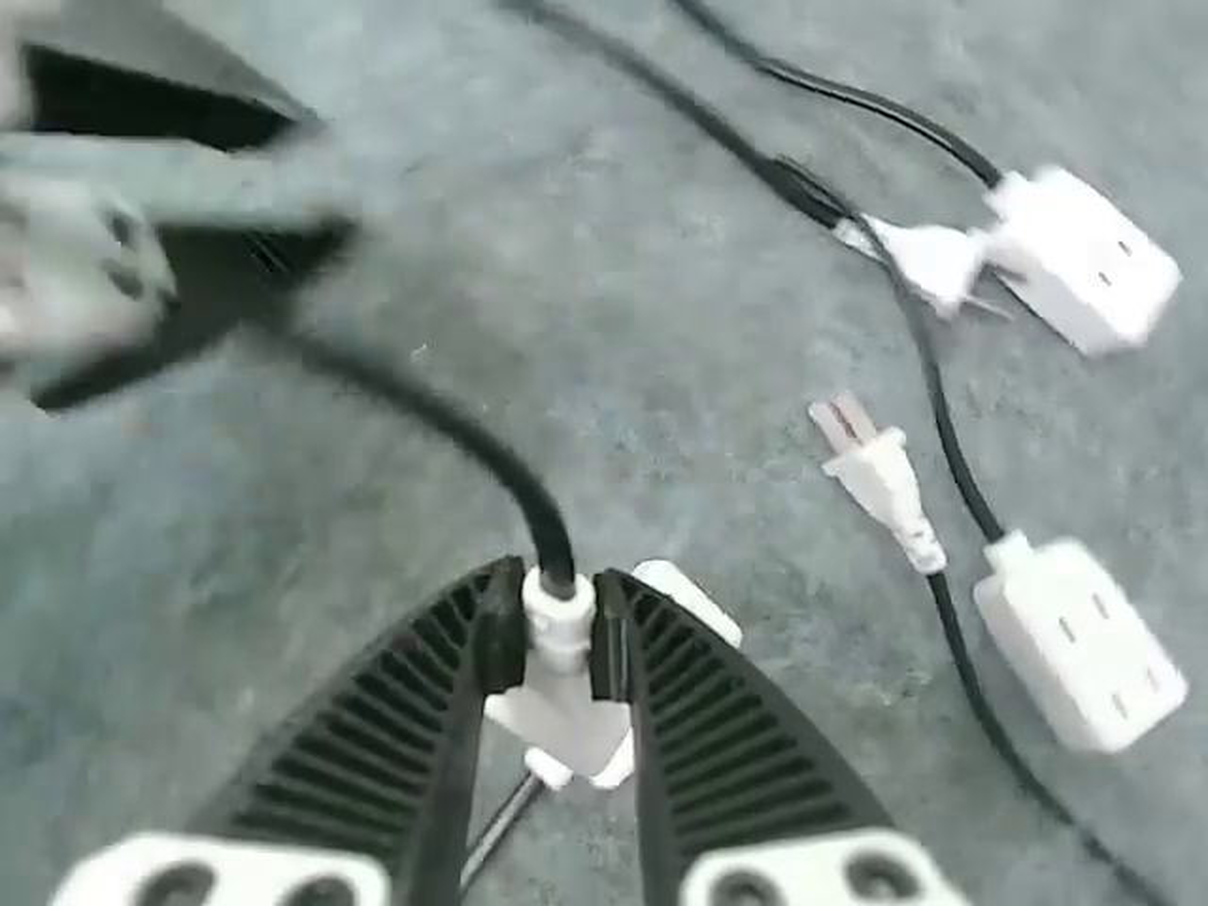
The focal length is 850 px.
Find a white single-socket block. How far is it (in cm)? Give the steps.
Location: (1067, 631)
Edge pixels: (1019, 674), (1126, 598)
Size in the image = √((1126 - 1019)² + (674 - 598)²) = 131 px
Physical size ≈ 3.2 cm
Distance from the camera = focal length × physical size / size in the image = 850 × 3.2 / 131 = 20.8 cm
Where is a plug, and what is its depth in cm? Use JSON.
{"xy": [871, 467], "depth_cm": 21.9}
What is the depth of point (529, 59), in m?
0.25
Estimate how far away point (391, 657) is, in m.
0.10
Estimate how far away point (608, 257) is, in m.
0.24
